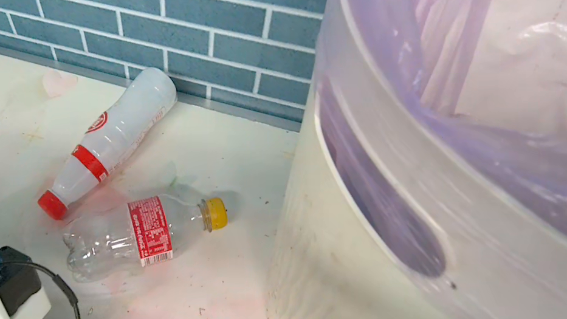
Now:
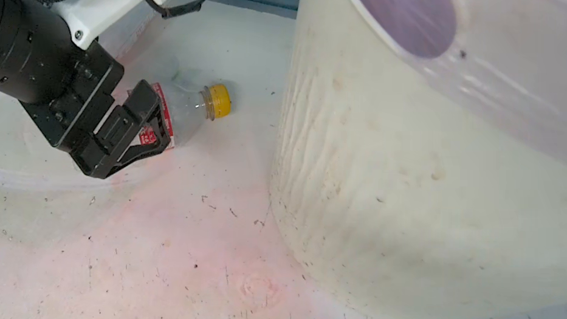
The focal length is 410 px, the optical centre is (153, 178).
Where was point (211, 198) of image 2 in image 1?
[208, 311]
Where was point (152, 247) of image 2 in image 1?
out of view
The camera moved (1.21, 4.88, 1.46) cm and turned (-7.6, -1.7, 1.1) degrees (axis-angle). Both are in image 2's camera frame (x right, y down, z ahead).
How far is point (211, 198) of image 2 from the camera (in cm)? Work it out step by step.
In image 1: (208, 311)
Lens distortion: small, but non-square pixels can throw off triangulation
Depth ≈ 40.2 cm
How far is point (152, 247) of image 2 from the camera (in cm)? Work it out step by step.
In image 1: out of view, so can't triangulate
Depth ≈ 38.5 cm
